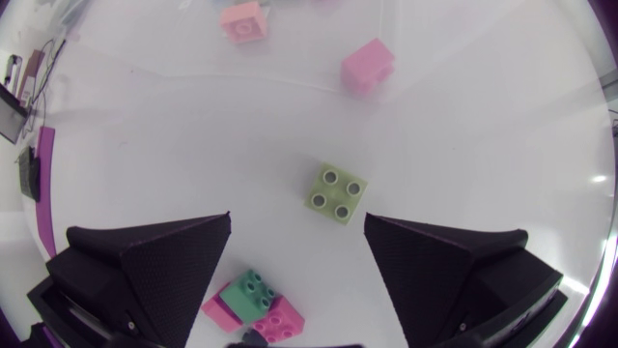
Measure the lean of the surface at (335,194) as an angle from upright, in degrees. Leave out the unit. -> 85
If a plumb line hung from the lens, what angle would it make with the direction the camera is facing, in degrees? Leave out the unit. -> 6
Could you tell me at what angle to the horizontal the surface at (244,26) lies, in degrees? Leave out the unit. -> 88
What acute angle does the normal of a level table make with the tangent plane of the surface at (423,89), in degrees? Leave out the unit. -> 90
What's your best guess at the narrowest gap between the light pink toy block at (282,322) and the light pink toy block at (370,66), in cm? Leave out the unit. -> 15.9
